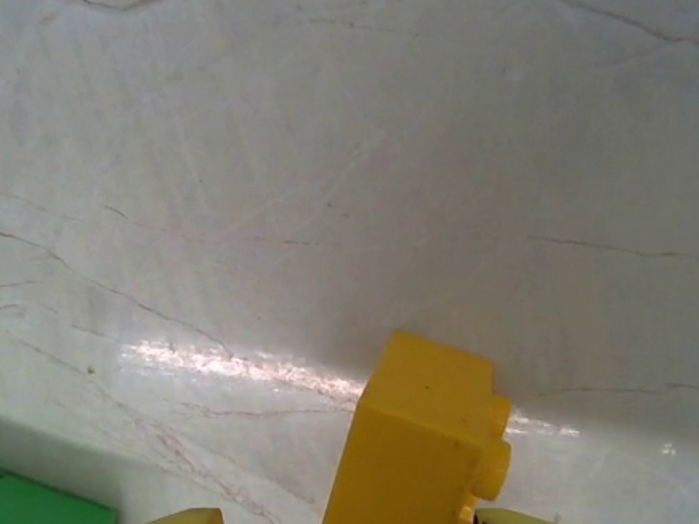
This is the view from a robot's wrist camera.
Say which is nearer to the lens: pixel column 528, row 61 or pixel column 39, row 281. -> pixel column 528, row 61
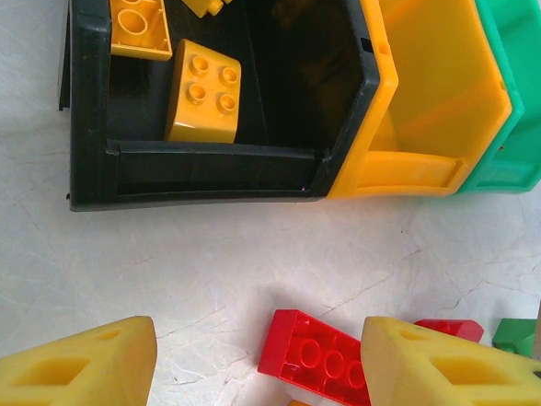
Say which is nearer to the lens: pixel column 492, row 25 or pixel column 126, row 280. -> pixel column 126, row 280
